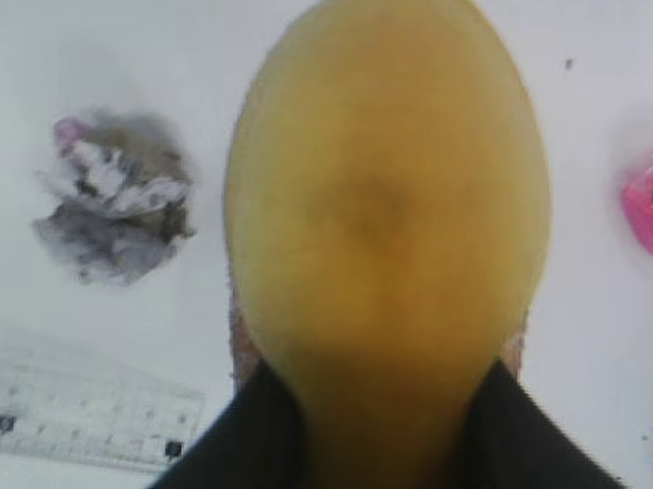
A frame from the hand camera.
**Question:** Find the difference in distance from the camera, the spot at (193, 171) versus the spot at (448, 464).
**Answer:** 12.1 centimetres

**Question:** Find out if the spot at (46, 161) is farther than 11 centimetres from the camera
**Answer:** yes

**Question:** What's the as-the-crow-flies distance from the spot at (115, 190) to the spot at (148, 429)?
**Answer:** 8.1 centimetres

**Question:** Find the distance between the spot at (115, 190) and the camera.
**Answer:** 20.3 centimetres

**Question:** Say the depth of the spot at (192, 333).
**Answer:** 23.2 centimetres

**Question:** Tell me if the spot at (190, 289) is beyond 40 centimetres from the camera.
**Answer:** no

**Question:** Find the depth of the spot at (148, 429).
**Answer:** 23.9 centimetres

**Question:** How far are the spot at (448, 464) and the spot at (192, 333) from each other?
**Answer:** 14.6 centimetres

